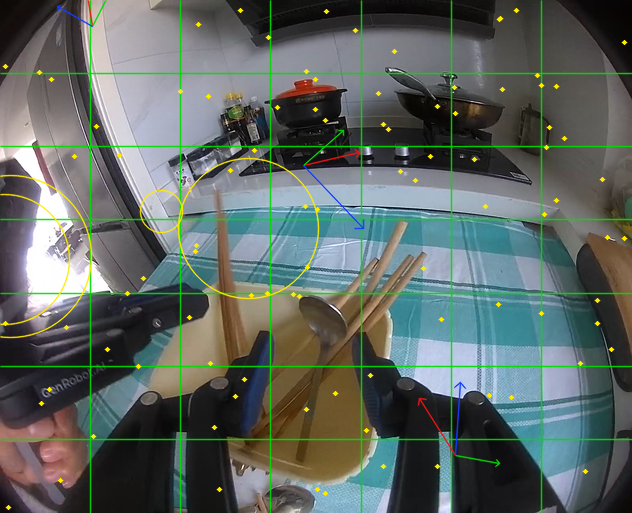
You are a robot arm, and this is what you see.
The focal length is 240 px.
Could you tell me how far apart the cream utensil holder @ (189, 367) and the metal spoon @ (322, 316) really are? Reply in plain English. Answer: Straight-line distance, the cream utensil holder @ (189, 367) to the metal spoon @ (322, 316): 0.121 m.
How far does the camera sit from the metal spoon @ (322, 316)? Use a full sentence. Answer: From the viewpoint of this photo, the metal spoon @ (322, 316) is 0.163 m away.
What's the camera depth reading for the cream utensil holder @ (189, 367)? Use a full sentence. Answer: The camera's distance to the cream utensil holder @ (189, 367) comes out to 0.175 m.
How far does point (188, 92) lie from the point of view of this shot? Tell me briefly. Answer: The camera sees point (188, 92) at a depth of 0.599 m.
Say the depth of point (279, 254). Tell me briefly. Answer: The camera is separated from point (279, 254) by 0.420 m.
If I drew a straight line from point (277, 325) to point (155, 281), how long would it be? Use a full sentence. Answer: Measured in 3D, the distance from point (277, 325) to point (155, 281) is 0.385 m.
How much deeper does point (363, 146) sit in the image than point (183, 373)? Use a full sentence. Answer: The distance from the camera to point (363, 146) exceeds that to point (183, 373) by 0.334 m.
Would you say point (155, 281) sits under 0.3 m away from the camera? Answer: Nope.
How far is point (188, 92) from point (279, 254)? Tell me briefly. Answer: Straight-line distance, point (188, 92) to point (279, 254): 0.741 m.
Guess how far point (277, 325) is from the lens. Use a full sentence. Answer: From where the picture was taken, point (277, 325) is about 0.203 m away.
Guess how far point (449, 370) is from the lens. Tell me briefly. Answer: Along the camera's viewing axis, point (449, 370) is 0.223 m out.
